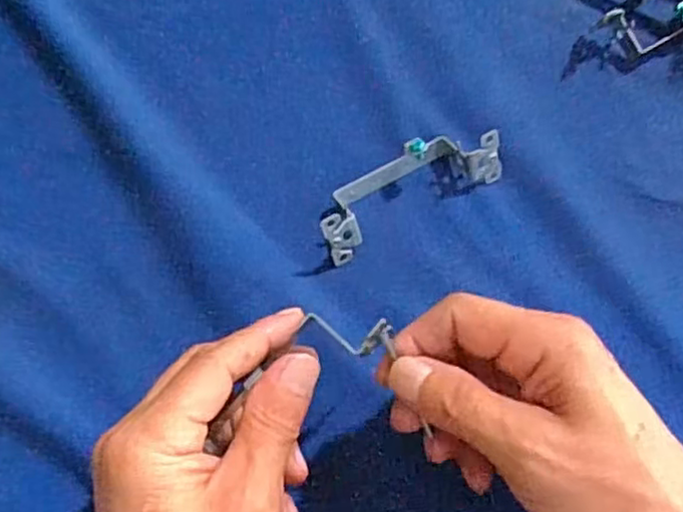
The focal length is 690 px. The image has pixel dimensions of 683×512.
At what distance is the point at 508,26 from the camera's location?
41.9 centimetres

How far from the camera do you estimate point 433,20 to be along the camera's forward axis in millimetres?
419

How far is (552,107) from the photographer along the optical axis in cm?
39.5

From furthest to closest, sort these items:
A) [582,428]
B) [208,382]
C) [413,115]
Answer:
[413,115] → [208,382] → [582,428]

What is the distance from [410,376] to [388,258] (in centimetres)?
10.4

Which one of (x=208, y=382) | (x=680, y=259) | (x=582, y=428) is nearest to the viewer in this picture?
(x=582, y=428)

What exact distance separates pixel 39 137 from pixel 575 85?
1.021 ft

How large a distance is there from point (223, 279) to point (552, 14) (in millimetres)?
259

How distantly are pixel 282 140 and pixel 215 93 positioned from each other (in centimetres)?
5.1

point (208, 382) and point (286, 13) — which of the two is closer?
point (208, 382)

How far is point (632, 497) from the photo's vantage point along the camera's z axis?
0.739ft

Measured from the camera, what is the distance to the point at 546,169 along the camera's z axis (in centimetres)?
37.7

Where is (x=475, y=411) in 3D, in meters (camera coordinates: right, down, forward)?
(0.049, 0.057, 0.250)

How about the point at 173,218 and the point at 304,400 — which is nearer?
the point at 304,400

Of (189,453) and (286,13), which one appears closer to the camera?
(189,453)

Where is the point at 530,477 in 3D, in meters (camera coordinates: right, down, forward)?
(0.066, 0.078, 0.237)

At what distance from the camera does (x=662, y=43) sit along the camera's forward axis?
39.6 centimetres

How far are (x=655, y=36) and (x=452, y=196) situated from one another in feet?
0.535

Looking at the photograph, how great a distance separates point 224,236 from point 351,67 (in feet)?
0.423

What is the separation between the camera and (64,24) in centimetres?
42.5

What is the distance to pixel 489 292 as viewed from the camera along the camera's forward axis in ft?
1.147

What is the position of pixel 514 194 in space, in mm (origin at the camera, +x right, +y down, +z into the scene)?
(95, -34, 371)

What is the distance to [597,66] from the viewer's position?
402mm
